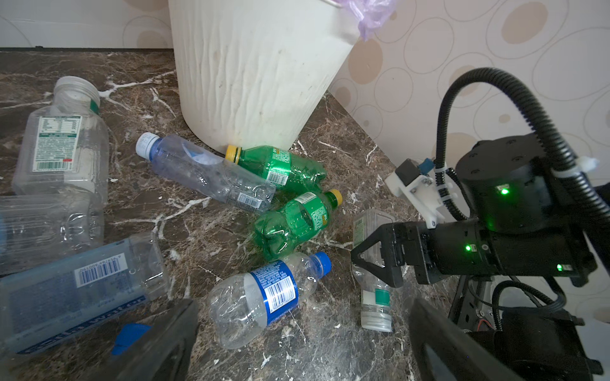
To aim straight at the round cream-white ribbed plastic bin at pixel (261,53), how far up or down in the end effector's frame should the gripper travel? 4.2 in up.
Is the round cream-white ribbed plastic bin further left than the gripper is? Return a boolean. True
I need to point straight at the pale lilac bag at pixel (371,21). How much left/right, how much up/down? 2.8 in right; 5.2 in up.
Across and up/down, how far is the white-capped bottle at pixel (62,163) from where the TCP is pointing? 9.0 in left; 0.7 in up.
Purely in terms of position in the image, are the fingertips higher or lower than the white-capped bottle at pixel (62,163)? Lower.
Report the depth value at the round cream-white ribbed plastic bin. About 8.9 in.
